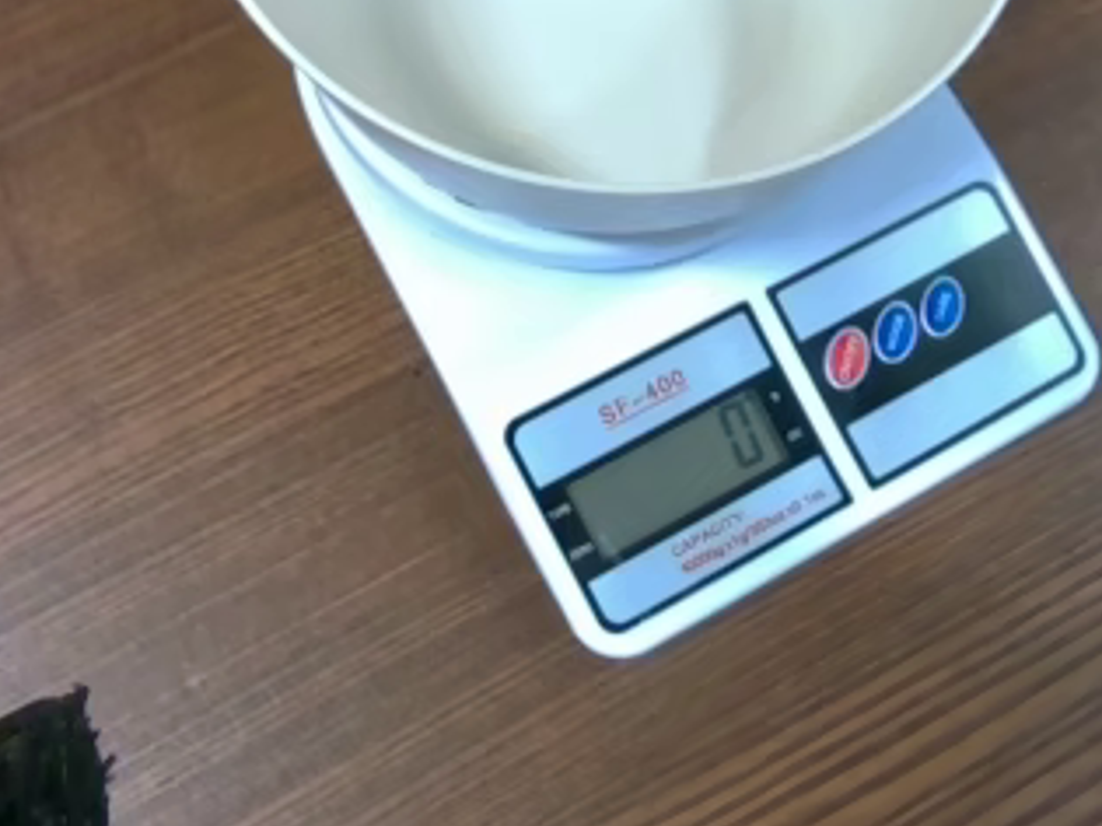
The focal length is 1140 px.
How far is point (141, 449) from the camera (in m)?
0.28
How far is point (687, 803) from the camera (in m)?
0.27
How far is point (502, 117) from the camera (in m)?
0.27
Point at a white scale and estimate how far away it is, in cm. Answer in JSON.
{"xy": [729, 386], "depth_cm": 27.5}
